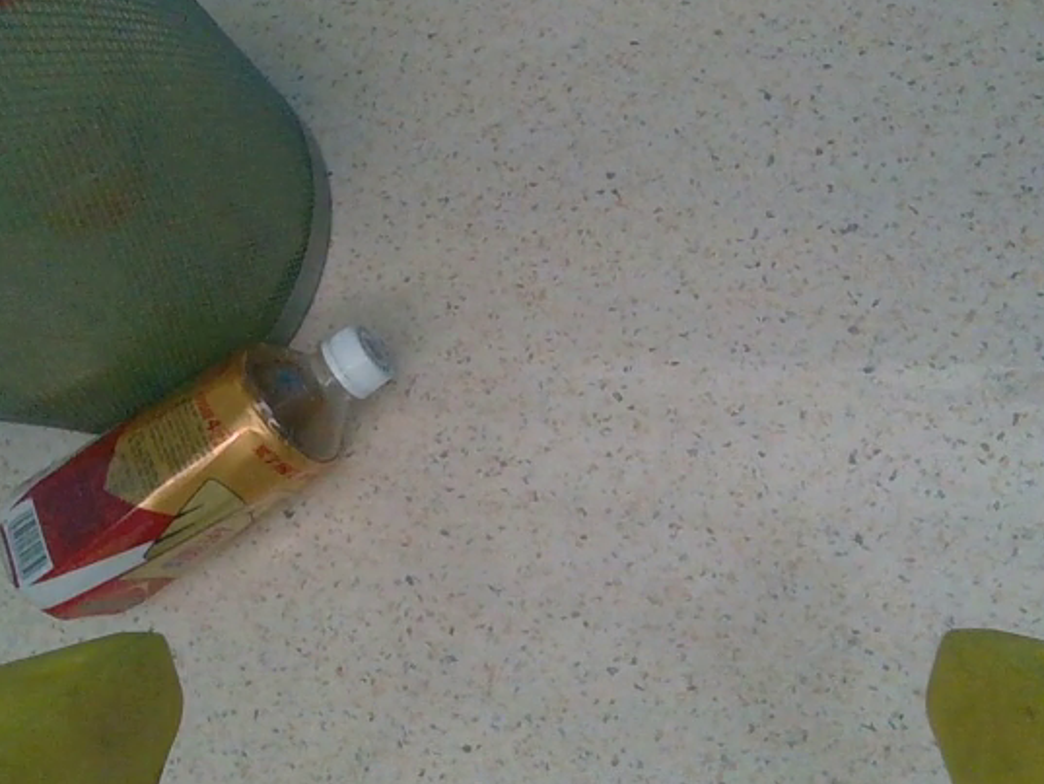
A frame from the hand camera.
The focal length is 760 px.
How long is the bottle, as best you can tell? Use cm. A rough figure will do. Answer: 18 centimeters
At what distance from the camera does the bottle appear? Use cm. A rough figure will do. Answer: 31 centimeters
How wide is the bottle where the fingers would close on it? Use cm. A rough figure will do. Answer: 7 centimeters
